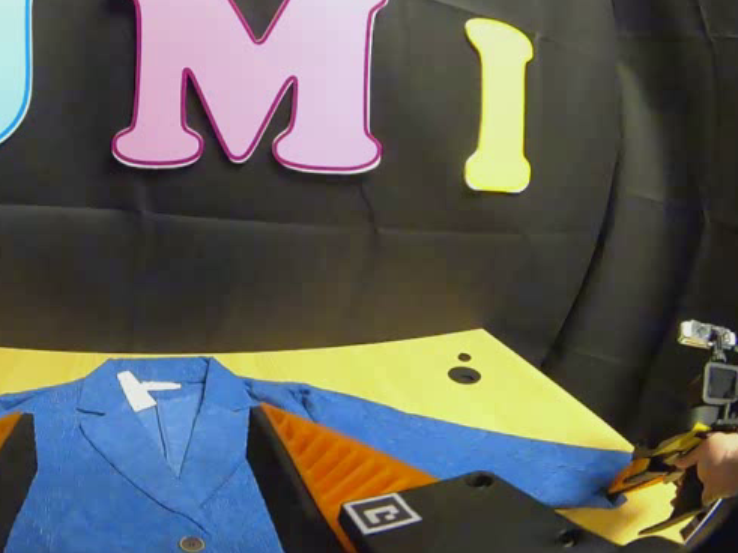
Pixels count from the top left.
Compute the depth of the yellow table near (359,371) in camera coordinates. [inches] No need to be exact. About 30in
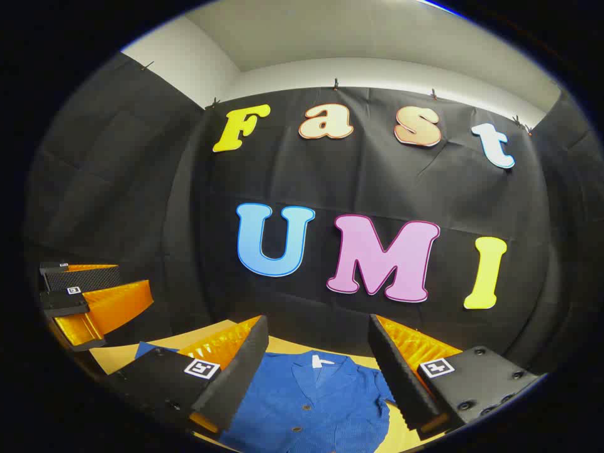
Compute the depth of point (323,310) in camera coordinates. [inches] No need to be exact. About 26in
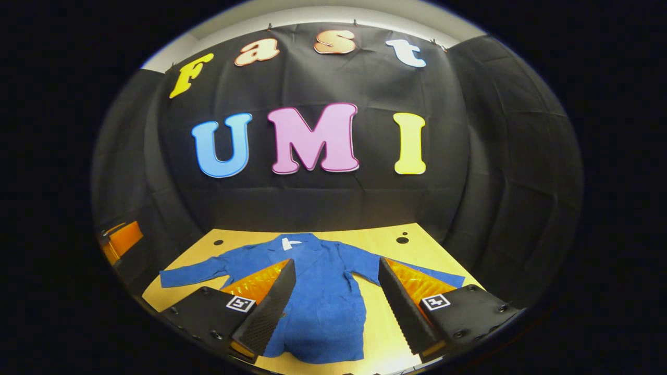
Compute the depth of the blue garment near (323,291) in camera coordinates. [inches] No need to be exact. About 15in
